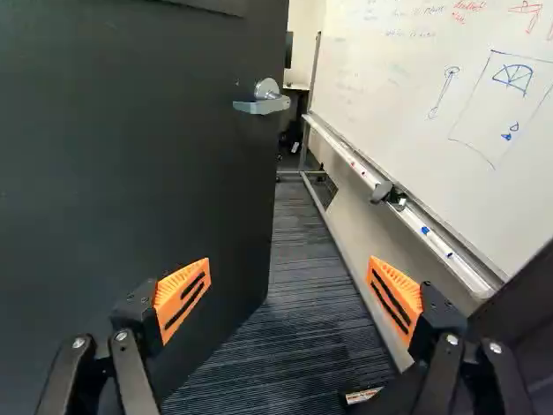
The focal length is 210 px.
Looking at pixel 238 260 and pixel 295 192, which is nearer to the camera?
pixel 238 260

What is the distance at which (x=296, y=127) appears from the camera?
2.99 meters

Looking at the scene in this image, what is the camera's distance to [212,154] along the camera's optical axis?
531 millimetres

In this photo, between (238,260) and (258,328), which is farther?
(258,328)

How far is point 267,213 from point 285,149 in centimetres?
240.6

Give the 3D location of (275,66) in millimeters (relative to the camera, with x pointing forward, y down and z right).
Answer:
(561, -370, -2)

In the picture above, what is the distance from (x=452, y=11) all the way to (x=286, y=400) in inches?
57.41

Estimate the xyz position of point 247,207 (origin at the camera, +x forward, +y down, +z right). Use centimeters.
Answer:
(71.0, -0.2, -9.8)

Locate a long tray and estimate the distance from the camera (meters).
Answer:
[414, 221], 0.710 meters

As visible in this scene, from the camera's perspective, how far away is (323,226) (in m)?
1.72

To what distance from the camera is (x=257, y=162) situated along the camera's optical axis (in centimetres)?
65.8

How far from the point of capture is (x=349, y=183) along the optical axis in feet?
4.94

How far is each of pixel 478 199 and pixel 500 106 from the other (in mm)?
234

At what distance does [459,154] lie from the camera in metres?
0.60

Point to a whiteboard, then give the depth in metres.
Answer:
(433, 100), 0.676 metres

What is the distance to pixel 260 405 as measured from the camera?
78.1cm

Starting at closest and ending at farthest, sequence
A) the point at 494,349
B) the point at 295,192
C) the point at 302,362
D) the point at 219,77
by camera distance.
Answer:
the point at 494,349, the point at 219,77, the point at 302,362, the point at 295,192

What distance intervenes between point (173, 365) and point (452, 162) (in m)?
1.16

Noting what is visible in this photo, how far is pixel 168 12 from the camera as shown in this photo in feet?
1.16
